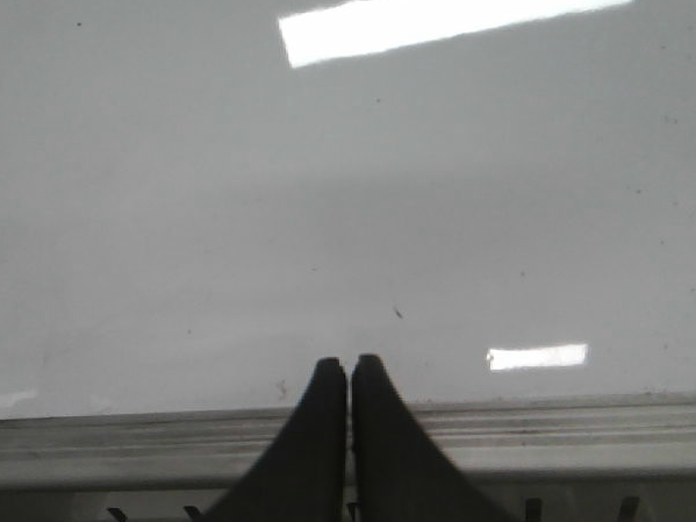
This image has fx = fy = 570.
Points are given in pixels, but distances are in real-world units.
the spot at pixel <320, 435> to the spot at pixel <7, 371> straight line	14.3 centimeters
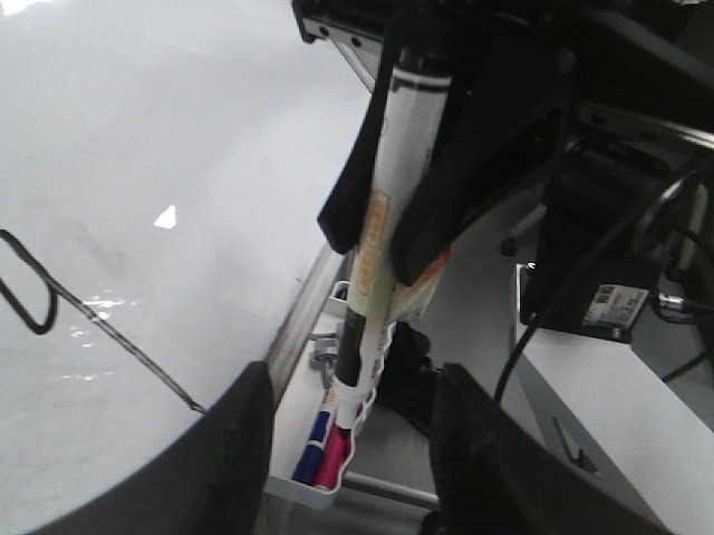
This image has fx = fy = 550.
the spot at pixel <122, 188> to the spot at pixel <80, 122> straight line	3.8 centimeters
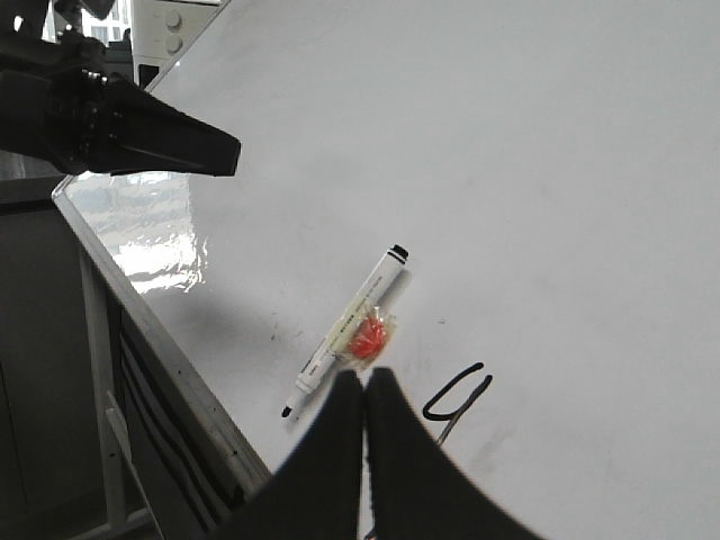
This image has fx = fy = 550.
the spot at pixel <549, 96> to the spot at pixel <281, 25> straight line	45.1 centimeters
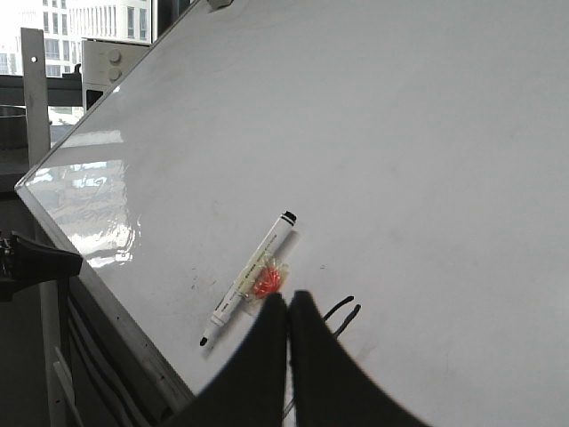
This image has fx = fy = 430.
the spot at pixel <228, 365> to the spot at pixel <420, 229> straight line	28.9 centimeters
